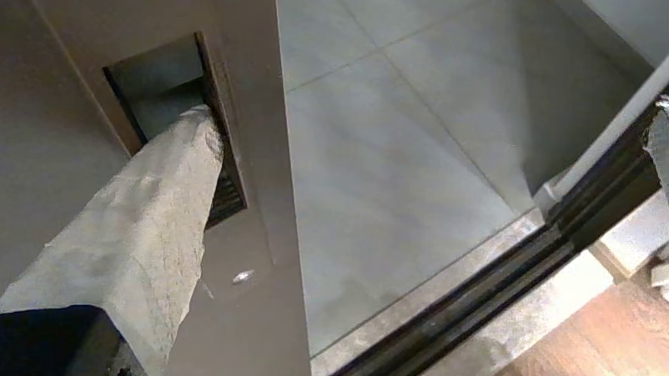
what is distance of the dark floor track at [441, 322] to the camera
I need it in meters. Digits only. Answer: 1.108
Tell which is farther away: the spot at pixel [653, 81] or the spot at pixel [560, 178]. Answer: spot at pixel [560, 178]
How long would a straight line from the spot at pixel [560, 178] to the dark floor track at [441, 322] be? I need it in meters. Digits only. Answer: 0.381
